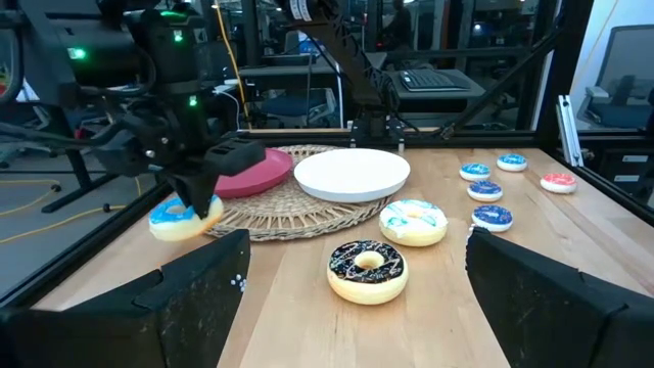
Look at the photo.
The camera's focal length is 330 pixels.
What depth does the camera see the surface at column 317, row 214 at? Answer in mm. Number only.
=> 478
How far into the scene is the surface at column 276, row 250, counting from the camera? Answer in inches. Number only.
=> 16.0
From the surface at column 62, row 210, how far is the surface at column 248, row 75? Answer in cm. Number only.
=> 138.3
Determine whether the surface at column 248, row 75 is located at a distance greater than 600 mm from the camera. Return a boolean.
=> True
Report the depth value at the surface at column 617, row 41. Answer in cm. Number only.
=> 155.2
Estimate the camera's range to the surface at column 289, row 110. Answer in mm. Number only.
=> 2096
